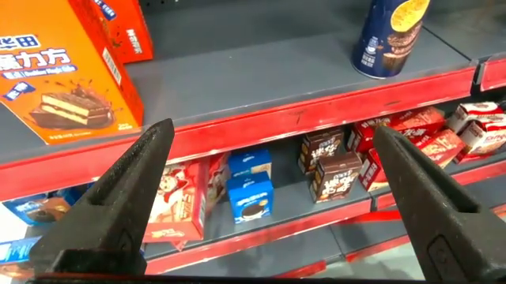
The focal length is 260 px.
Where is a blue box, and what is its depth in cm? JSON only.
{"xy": [250, 188], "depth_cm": 55.9}
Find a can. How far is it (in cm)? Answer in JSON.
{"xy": [392, 27], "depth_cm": 28.3}
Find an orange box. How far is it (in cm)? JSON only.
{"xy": [69, 94], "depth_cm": 23.4}
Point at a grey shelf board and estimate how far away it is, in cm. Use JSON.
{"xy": [251, 55], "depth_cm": 37.0}
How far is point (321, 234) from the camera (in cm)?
106.3
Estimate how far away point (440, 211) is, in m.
0.081
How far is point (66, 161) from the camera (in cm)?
27.8
